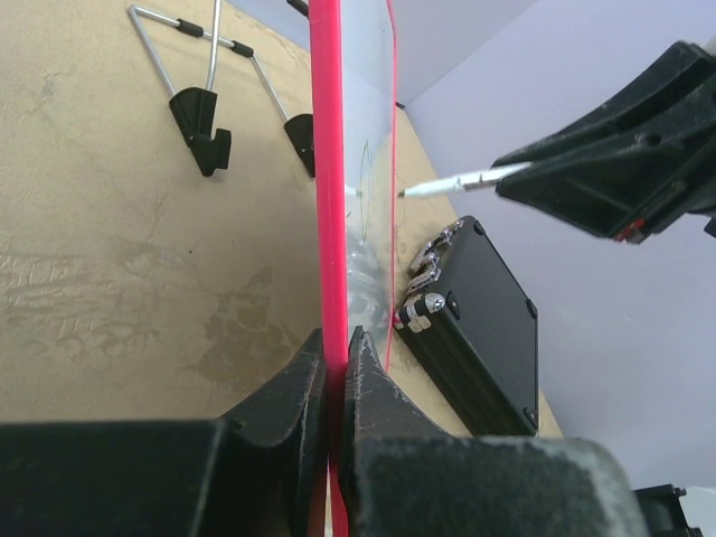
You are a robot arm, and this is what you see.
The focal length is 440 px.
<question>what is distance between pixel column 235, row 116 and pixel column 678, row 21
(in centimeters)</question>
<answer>70.8cm</answer>
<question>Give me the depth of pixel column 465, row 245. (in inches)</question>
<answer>23.1in</answer>
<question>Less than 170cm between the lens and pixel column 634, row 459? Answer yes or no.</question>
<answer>yes</answer>
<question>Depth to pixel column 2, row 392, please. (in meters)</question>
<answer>0.190m</answer>
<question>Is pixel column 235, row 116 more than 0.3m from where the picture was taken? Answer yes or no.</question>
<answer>yes</answer>
